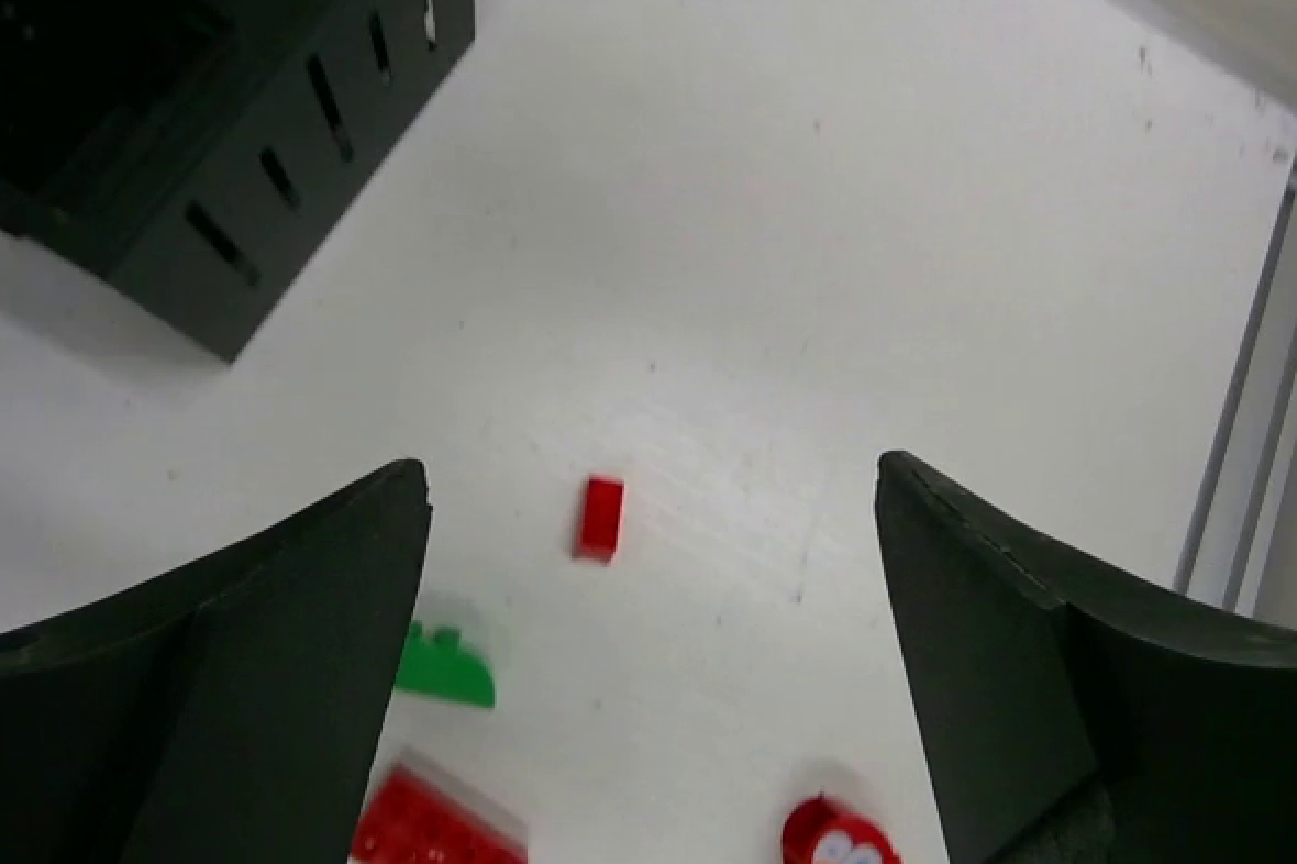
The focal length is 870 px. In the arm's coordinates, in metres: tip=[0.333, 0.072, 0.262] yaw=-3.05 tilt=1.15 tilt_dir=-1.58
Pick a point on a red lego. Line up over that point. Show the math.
Red lego: at (596, 544)
Spot straight below the gripper: (555, 548)
Gap right in the picture ≈ 0.016 m
Gap up in the picture ≈ 0.001 m
Picture right, in the arm's axes = (cos(yaw), sin(yaw)) = (cos(-3.05), sin(-3.05)) = (-0.996, -0.091)
Picture up, in the arm's axes = (-sin(yaw), cos(yaw)) = (0.091, -0.996)
Move = gap right × picture right + gap up × picture up = 0.016 × (-0.996, -0.091) + 0.001 × (0.091, -0.996) = (-0.016, -0.002) m
Target = tip + move = (0.333, 0.072) + (-0.016, -0.002) = (0.317, 0.070) m
Distance to move = √((-0.016)² + (-0.002)²) = 0.016 m
Already lined up (within 0.02 m)? 0.016 < 0.02, so yes
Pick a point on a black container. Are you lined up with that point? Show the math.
Black container: at (220, 14)
Spot straight below the gripper: (555, 548)
Gap right in the picture ≈ -0.115 m
Gap up in the picture ≈ 0.149 m
Picture right, in the arm's axes = (cos(yaw), sin(yaw)) = (cos(-3.05), sin(-3.05)) = (-0.996, -0.091)
Picture up, in the arm's axes = (-sin(yaw), cos(yaw)) = (0.091, -0.996)
Move = gap right × picture right + gap up × picture up = -0.115 × (-0.996, -0.091) + 0.149 × (0.091, -0.996) = (0.128, -0.138) m
Target = tip + move = (0.333, 0.072) + (0.128, -0.138) = (0.461, -0.066) m
Distance to move = √(0.128² + (-0.138)²) = 0.188 m
Lined up (within 0.02 m)? 0.188 ≥ 0.02, so no
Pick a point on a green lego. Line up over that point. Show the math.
Green lego: at (436, 669)
Spot straight below the gripper: (555, 548)
Gap right in the picture ≈ -0.045 m
Gap up in the picture ≈ -0.047 m
Picture right, in the arm's axes = (cos(yaw), sin(yaw)) = (cos(-3.05), sin(-3.05)) = (-0.996, -0.091)
Picture up, in the arm's axes = (-sin(yaw), cos(yaw)) = (0.091, -0.996)
Move = gap right × picture right + gap up × picture up = -0.045 × (-0.996, -0.091) + (-0.047) × (0.091, -0.996) = (0.041, 0.051) m
Target = tip + move = (0.333, 0.072) + (0.041, 0.051) = (0.374, 0.123) m
Distance to move = √(0.041² + 0.051²) = 0.065 m
Already lined up (within 0.02 m)? 0.065 ≥ 0.02, so no
